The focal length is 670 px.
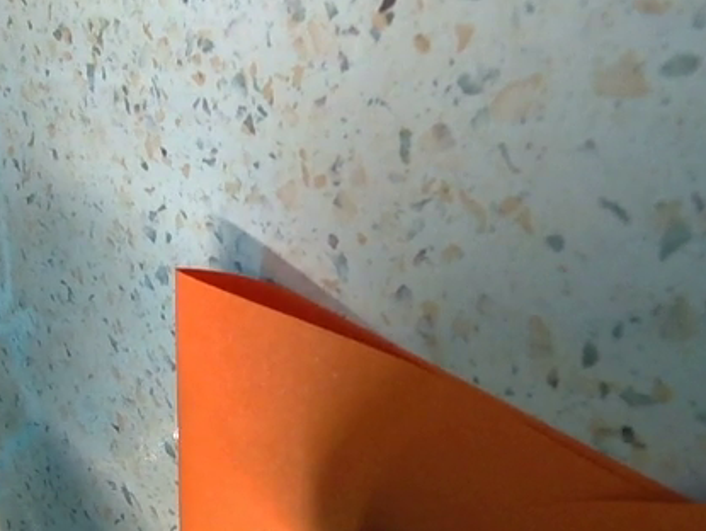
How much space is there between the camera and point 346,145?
80 mm

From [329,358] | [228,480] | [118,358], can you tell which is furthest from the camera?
[118,358]

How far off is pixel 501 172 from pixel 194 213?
52 millimetres

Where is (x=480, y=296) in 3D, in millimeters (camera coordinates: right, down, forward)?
(13, 3, 72)

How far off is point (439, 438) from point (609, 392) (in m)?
0.020

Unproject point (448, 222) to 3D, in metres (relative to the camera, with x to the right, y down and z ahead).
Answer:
(0.010, -0.005, 0.073)

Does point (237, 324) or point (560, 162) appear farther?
point (237, 324)

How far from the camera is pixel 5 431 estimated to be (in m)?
0.184

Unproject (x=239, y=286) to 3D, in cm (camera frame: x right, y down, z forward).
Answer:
(-1.6, 0.3, 9.5)

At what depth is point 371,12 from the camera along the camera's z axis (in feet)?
0.241

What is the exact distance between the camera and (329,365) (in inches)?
3.36

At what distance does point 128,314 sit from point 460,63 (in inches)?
3.16

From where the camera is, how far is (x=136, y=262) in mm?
116

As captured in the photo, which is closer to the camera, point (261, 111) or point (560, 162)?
point (560, 162)

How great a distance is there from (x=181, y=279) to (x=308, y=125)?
3.4 cm

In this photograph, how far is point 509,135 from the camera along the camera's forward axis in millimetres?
66

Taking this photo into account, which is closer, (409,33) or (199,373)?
(409,33)

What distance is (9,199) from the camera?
0.479 feet

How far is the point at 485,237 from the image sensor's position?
7.0 centimetres

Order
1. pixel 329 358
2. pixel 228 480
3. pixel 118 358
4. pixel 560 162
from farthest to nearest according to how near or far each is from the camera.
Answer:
pixel 118 358
pixel 228 480
pixel 329 358
pixel 560 162

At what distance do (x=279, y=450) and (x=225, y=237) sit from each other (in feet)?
0.106

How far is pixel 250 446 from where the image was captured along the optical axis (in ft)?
0.327

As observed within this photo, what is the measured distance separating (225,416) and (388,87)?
56 millimetres
